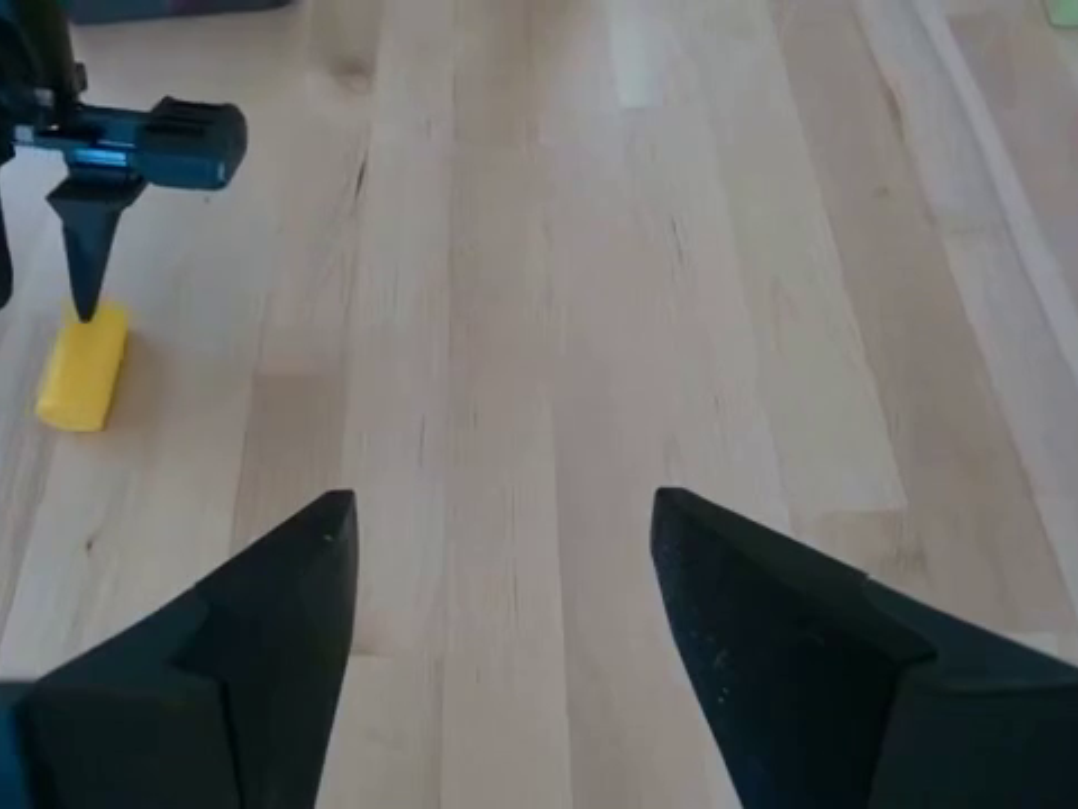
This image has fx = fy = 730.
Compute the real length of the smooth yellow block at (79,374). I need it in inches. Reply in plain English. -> Approximately 2.4 in.
